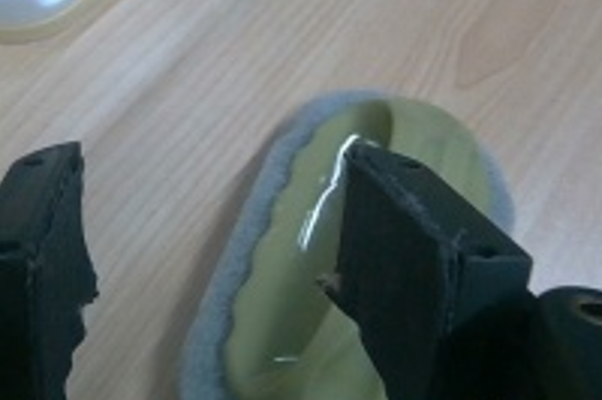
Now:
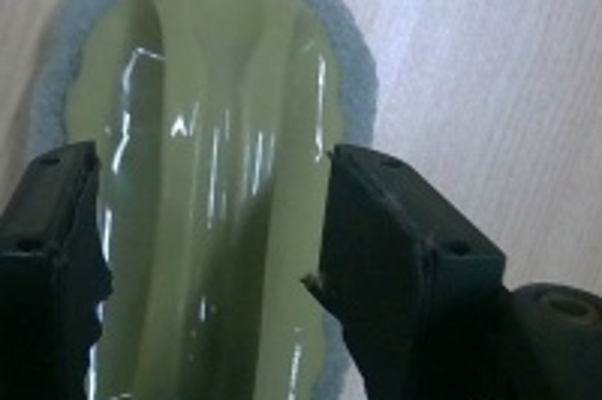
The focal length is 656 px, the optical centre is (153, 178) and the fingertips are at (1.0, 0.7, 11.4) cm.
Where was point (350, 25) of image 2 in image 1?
[500, 178]
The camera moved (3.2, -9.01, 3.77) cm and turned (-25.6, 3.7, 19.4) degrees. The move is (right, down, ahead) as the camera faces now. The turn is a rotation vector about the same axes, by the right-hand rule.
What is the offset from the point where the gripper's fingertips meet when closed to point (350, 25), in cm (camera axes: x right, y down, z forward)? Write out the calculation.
In image 1: (500, 178)
Lens distortion: small
Without the rotation = (500, 178) rotated by (25.6, -3.7, -19.4) degrees = (420, -255)
Shift in y = -255 - 25 = -280 px
Pixels from centre = -255 - 178 = -433 px
Depth = (focal length · move down - pixels from centre · move ahead) / shift = (656 · (-9.01) - (-433) · 3.77) / (-280) = (-5910.56 - (-1632.41)) / (-280) = -4278.15 / (-280) = 15.3 cm
Right of the camera = (x - centre x) · depth / focal length = (350 - 153) · 15.3 / 656 = 4.6 cm
Down from the camera = (y - centre y) · depth / focal length = (25 - 178) · 15.3 / 656 = -3.6 cm
From the fingertips = (right, down, depth) - fingertips = (4.6, -3.6, 15.3) - (1.0, 0.7, 11.4) = (3.6, -4.3, 3.9) cm
Between the fingers? no
